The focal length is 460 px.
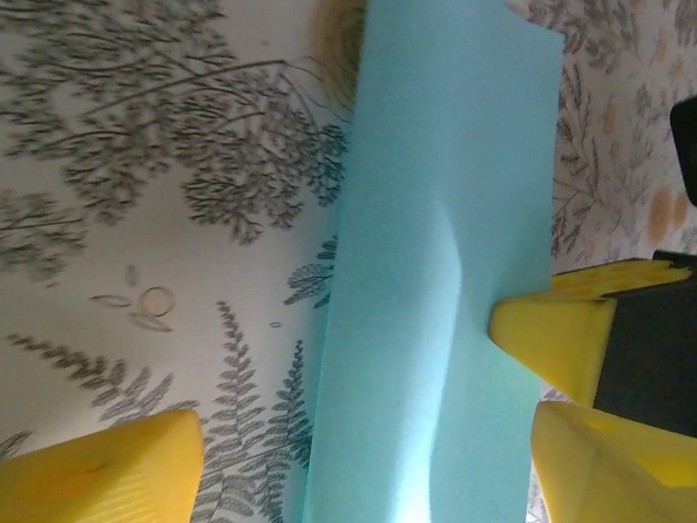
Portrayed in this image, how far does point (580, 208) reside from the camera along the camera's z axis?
8.94 inches

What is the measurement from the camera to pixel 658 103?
0.264 m

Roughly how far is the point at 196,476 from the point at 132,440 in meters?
0.021

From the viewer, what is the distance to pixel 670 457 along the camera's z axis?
0.227ft

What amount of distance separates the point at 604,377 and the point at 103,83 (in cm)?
15.0

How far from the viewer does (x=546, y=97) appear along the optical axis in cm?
16.2

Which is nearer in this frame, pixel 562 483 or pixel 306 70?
pixel 562 483

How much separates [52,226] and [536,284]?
15.0cm

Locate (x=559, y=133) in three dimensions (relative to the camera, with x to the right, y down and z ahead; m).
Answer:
(0.095, -0.058, 0.203)

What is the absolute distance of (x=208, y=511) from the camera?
12.7 centimetres

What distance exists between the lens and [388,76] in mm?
127

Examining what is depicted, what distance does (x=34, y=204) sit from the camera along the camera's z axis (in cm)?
9.1

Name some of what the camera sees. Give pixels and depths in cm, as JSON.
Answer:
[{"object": "flowery table", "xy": [155, 214], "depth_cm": 10.5}]

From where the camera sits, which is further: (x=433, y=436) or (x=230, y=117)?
(x=433, y=436)

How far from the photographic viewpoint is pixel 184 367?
4.55 inches

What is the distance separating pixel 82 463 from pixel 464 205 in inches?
4.58

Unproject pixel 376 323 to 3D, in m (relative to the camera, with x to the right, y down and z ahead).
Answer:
(0.008, 0.018, 0.135)

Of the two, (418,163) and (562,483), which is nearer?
(562,483)
